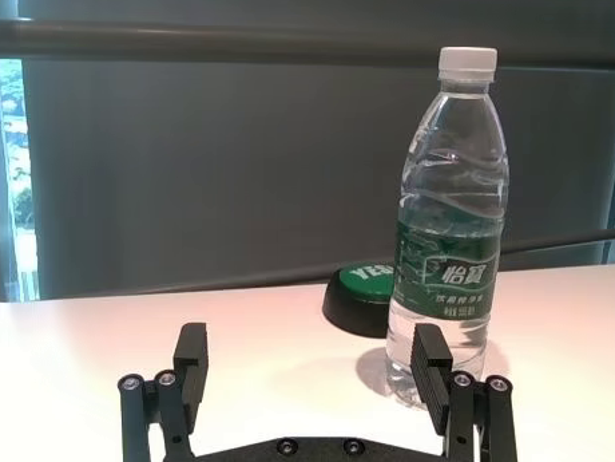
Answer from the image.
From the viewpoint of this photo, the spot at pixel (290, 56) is 0.676 metres away.
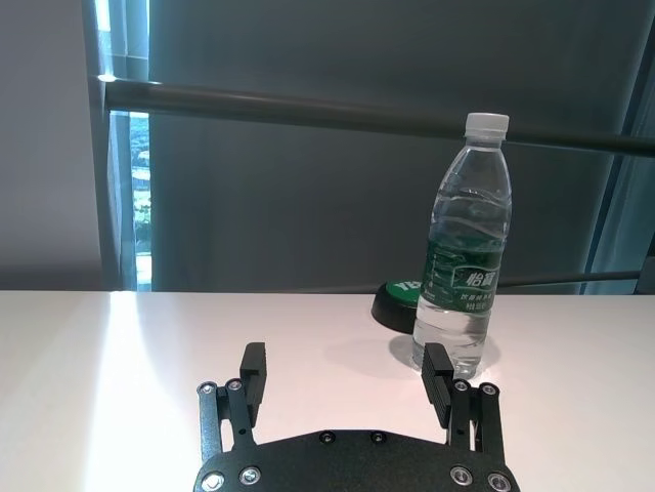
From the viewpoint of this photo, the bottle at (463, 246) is 0.308 metres away.
